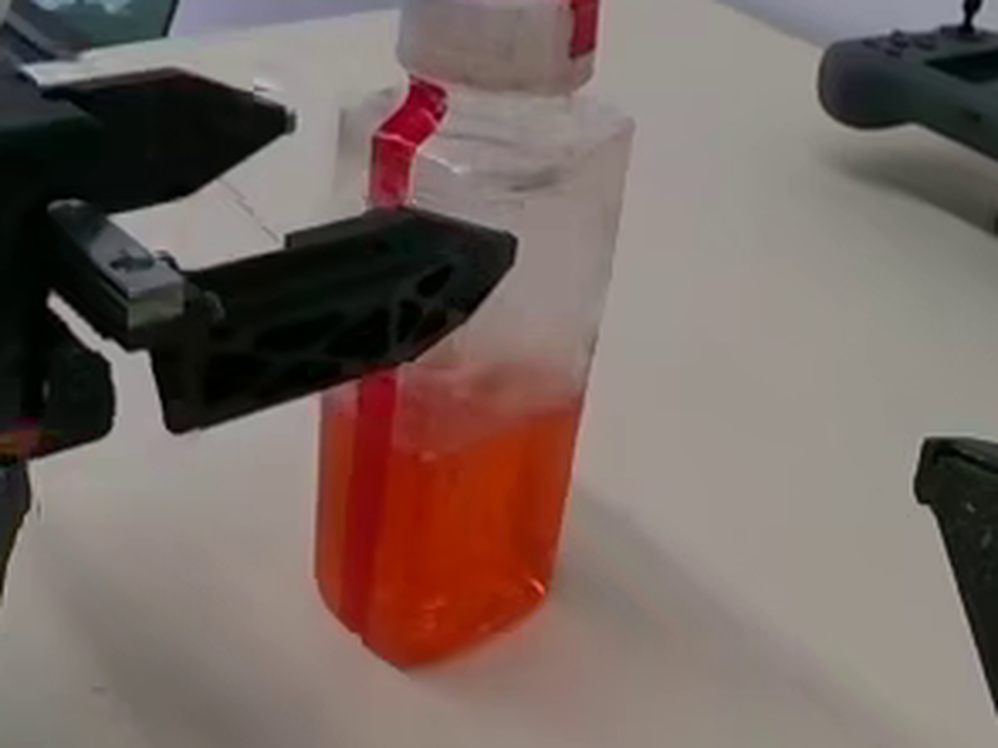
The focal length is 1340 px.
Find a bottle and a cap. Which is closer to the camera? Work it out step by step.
Bottle: at (448, 448), depth ~ 29.3 cm
Cap: at (492, 22), depth ~ 25.6 cm
Comparison: 25.6 < 29.3
Closer: cap
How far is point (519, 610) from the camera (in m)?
0.335
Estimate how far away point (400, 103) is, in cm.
26.4
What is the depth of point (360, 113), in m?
0.266
